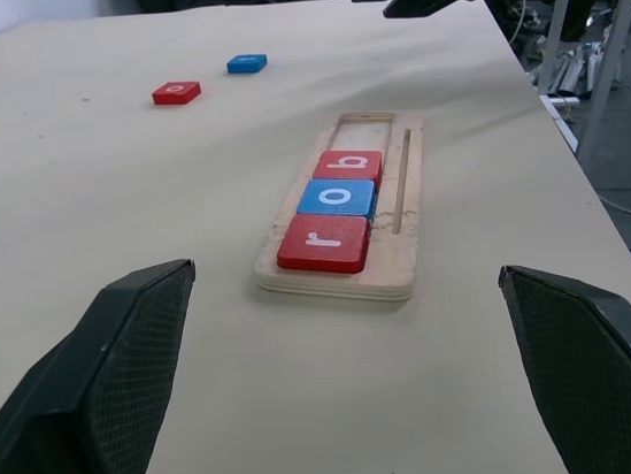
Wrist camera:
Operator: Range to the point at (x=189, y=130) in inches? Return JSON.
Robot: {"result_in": 12.1}
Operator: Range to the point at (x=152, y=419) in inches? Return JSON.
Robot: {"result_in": 3.0}
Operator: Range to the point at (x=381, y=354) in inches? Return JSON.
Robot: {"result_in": 5.7}
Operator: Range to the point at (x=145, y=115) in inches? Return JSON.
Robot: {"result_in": 13.4}
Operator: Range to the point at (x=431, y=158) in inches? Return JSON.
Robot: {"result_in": 9.7}
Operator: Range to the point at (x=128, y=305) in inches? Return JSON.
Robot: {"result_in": 2.8}
